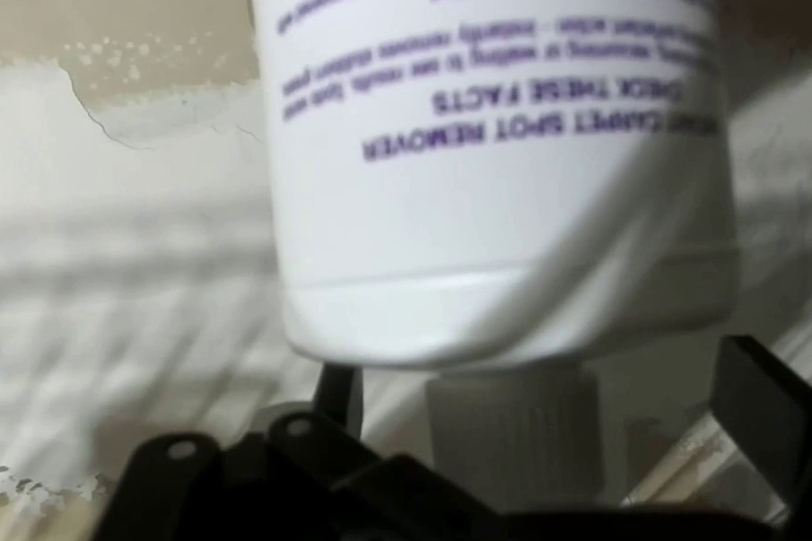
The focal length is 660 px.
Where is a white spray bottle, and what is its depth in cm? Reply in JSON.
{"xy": [504, 200], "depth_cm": 8.5}
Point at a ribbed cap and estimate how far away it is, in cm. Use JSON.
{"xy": [517, 438], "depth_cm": 11.2}
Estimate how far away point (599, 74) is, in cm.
8.6
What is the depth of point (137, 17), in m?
0.336
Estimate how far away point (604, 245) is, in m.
0.086
